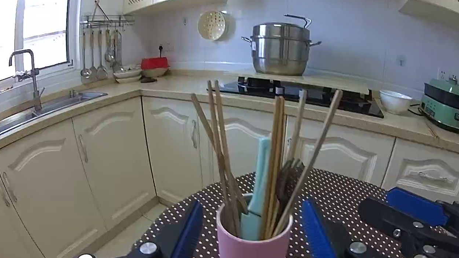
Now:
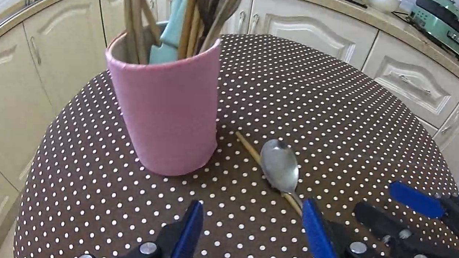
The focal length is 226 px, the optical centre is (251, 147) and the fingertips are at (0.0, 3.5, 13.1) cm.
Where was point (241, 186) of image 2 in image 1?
out of view
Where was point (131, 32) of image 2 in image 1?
[227, 205]
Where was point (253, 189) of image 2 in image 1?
out of view
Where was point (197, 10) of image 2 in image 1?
[273, 192]
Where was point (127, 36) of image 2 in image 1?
[225, 207]
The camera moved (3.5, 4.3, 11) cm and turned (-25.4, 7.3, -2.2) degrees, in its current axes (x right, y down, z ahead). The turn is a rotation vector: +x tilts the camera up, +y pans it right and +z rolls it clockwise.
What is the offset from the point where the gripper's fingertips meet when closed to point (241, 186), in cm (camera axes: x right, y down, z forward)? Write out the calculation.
In image 1: out of view, so can't triangulate
Estimated depth: about 20.5 cm
Right of the camera = (x - centre x) * depth / focal length = (241 - 251) * 20.5 / 226 = -0.9 cm
Down from the camera = (y - centre y) * depth / focal length = (186 - 147) * 20.5 / 226 = 3.5 cm
From the fingertips = (right, down, depth) - fingertips = (-0.9, 3.5, 20.5) - (0.0, 3.5, 13.1) = (-0.9, 0.0, 7.4) cm
Between the fingers? no
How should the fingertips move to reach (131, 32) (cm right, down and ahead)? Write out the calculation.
In image 1: (227, 205)
Lens distortion: too large to triangulate
Estimated depth: about 13.0 cm
Right of the camera: about -8.7 cm
Down from the camera: about -8.3 cm
From the fingertips = (right, down, depth) - fingertips = (-8.7, -8.3, 13.0) - (0.0, 3.5, 13.1) = (-8.7, -11.8, -0.1) cm
Between the fingers? no
